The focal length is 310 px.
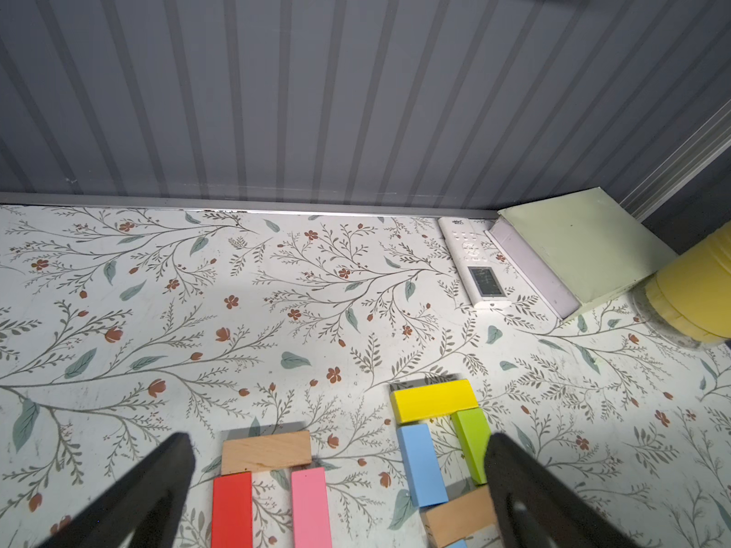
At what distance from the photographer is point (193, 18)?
30.0 centimetres

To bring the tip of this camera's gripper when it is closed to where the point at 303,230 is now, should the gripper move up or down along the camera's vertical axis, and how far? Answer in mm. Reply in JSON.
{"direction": "up", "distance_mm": 109}

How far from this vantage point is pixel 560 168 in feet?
1.905

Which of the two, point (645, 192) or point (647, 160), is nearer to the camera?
point (647, 160)

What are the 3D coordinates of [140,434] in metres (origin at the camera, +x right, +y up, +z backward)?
(-0.197, -0.131, -0.252)

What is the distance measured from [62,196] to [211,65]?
0.280m

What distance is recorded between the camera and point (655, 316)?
1.628ft

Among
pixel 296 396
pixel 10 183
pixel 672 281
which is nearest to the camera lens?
pixel 296 396

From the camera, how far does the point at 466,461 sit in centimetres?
31.5

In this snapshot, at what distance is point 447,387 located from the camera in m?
0.341

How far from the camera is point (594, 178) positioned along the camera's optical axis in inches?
24.40

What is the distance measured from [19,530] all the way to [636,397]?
0.623 meters

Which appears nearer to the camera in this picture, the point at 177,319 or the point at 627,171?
the point at 177,319

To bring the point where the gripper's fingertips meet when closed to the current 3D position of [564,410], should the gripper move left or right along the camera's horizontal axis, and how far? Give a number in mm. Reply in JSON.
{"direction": "right", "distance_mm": 235}

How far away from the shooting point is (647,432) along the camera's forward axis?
390mm

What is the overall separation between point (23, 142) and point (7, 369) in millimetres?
269

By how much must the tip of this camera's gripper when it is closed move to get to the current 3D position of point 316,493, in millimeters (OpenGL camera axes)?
(-32, -120, -157)

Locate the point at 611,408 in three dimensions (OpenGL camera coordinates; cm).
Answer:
(29.0, -15.0, -39.6)

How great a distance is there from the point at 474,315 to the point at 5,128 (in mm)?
619

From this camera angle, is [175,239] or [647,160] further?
[647,160]

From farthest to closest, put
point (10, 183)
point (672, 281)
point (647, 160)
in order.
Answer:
point (647, 160), point (672, 281), point (10, 183)

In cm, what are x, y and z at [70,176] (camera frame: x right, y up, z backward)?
(-40.6, 12.5, -38.5)

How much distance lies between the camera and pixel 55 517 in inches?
8.23

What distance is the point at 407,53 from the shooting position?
14.81 inches

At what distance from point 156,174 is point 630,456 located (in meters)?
0.671

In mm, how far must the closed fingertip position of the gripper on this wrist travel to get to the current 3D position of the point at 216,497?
208

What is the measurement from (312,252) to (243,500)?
0.271 meters
